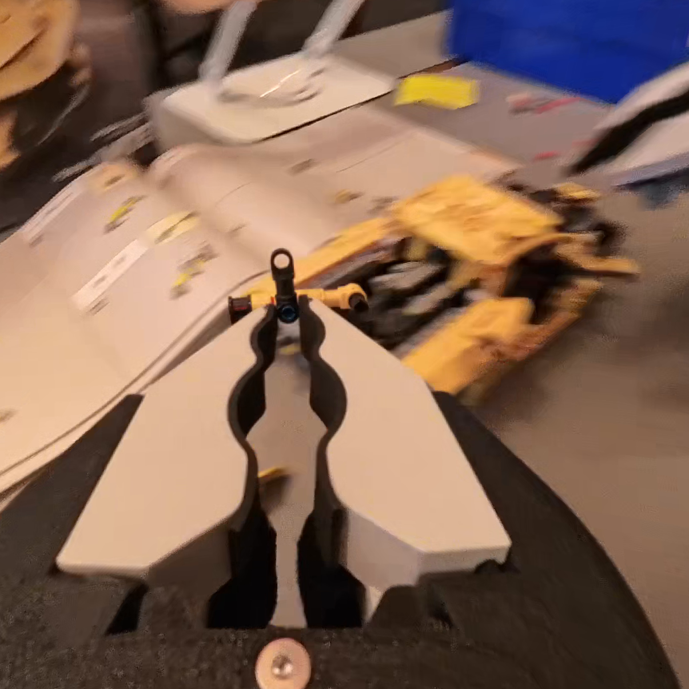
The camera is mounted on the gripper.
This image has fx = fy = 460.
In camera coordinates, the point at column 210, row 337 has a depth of 25.3 cm.
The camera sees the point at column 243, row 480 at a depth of 7.4 cm.
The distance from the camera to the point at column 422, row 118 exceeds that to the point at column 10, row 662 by 44.5 cm.
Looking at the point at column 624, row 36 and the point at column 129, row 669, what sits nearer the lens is the point at column 129, row 669.
